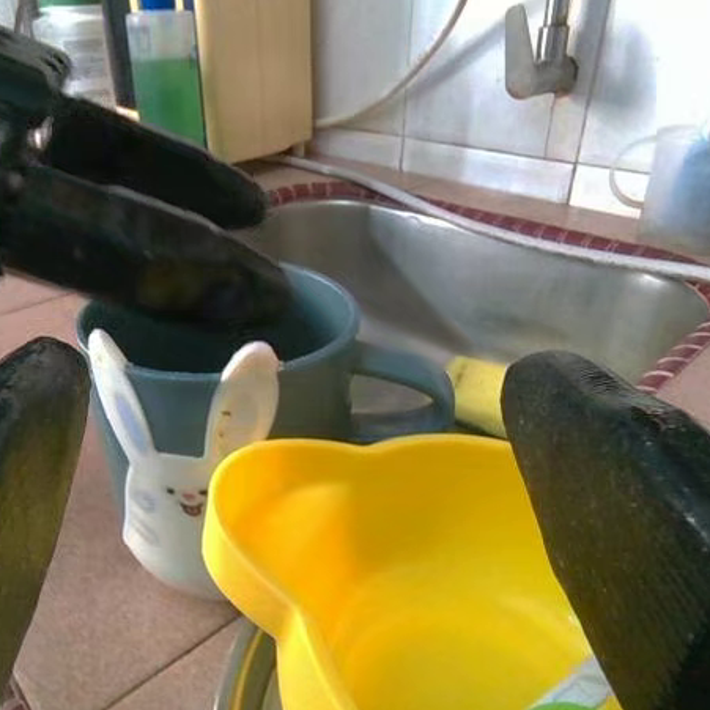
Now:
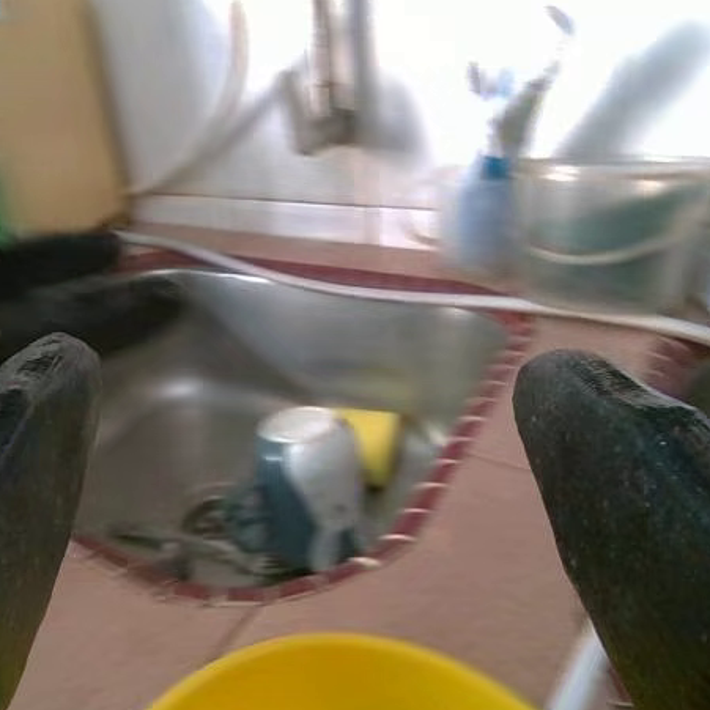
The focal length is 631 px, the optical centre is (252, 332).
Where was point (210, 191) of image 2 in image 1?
[402, 130]
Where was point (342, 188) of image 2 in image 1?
[547, 140]
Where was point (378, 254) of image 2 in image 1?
[574, 212]
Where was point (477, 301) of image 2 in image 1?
[682, 269]
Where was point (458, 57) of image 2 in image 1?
out of view
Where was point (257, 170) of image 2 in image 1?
[456, 114]
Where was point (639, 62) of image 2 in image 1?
out of view
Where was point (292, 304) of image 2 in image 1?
[469, 251]
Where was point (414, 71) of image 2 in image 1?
[659, 18]
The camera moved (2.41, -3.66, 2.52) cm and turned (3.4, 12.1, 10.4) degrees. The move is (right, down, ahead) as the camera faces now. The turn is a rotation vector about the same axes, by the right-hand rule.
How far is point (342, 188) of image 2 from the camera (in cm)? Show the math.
Match in image 1: (547, 140)
Lens distortion: small
Without the rotation = (547, 140) rotated by (-3.4, -12.1, -10.4) degrees = (362, 157)
Shift in y = 157 - 188 = -31 px
Pixels from centre = 157 - 332 = -175 px
Depth = (focal length * move down - pixels from centre * move ahead) / shift = (631 * (-3.66) - (-175) * 2.52) / (-31) = (-2309.46 - (-441)) / (-31) = -1868.46 / (-31) = 60.3 cm
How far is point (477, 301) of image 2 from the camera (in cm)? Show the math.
Match in image 1: (682, 269)
Lens distortion: small
Without the rotation = (682, 269) rotated by (-3.4, -12.1, -10.4) degrees = (495, 255)
Shift in y = 255 - 301 = -46 px
Pixels from centre = 255 - 332 = -77 px
Depth = (focal length * move down - pixels from centre * move ahead) / shift = (631 * (-3.66) - (-77) * 2.52) / (-46) = (-2309.46 - (-194.04)) / (-46) = -2115.42 / (-46) = 46.0 cm
